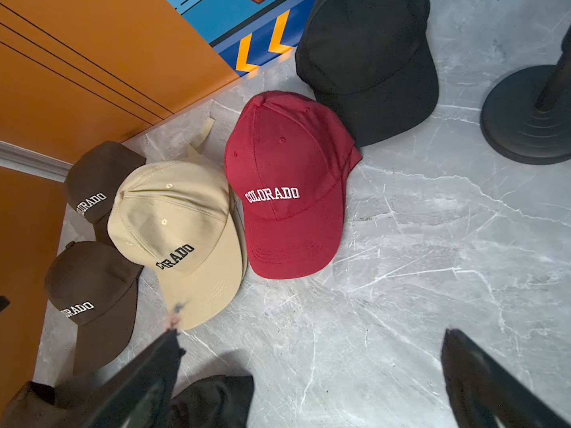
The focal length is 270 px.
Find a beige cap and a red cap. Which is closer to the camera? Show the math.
Beige cap: at (172, 227), depth ≈ 40.2 cm
Red cap: at (293, 156), depth ≈ 33.4 cm
Depths: 33.4 < 40.2
Closer to the camera: red cap
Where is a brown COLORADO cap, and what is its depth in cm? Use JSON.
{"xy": [95, 177], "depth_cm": 55.2}
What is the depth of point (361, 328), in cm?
33.9
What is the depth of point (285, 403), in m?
0.35
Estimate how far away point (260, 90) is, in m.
0.53
